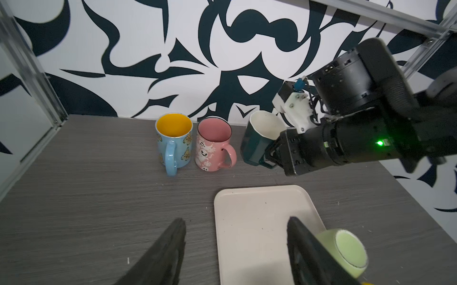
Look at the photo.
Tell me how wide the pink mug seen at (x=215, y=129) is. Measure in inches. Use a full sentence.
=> The breadth of the pink mug seen at (x=215, y=129) is about 3.2 inches.
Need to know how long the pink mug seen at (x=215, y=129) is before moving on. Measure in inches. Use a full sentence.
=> The span of the pink mug seen at (x=215, y=129) along its longest direction is 5.3 inches.
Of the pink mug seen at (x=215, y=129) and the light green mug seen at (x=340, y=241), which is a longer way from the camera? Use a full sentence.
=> Comparing the light green mug seen at (x=340, y=241) and the pink mug seen at (x=215, y=129), the more distant object is the pink mug.
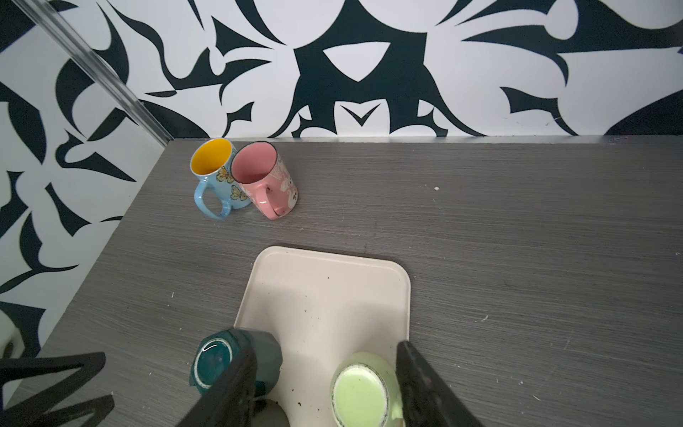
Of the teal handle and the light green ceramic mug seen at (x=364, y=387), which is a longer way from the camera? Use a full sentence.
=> Comparing the light green ceramic mug seen at (x=364, y=387) and the teal handle, the more distant object is the teal handle.
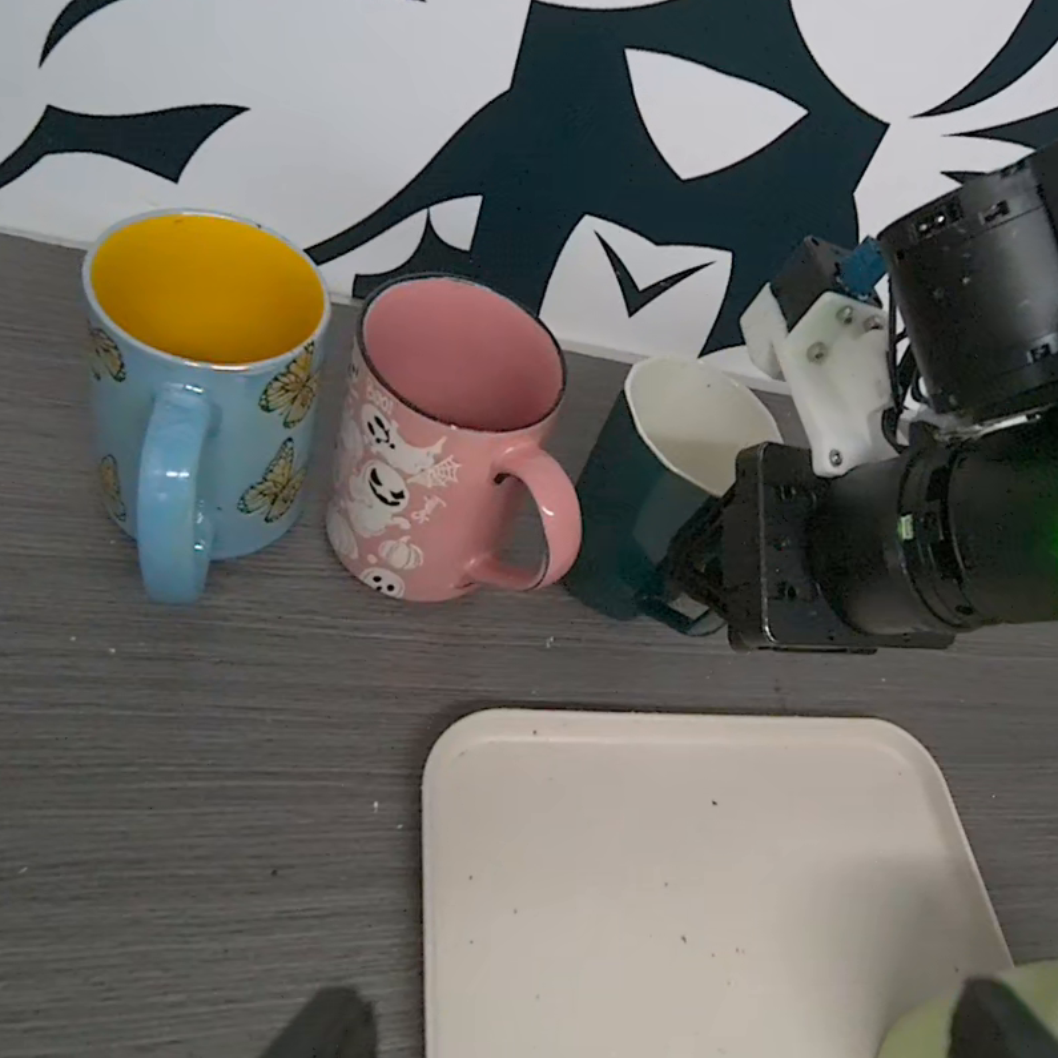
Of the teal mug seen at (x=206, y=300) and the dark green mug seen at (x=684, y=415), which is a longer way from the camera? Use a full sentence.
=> Comparing the dark green mug seen at (x=684, y=415) and the teal mug seen at (x=206, y=300), the more distant object is the dark green mug.
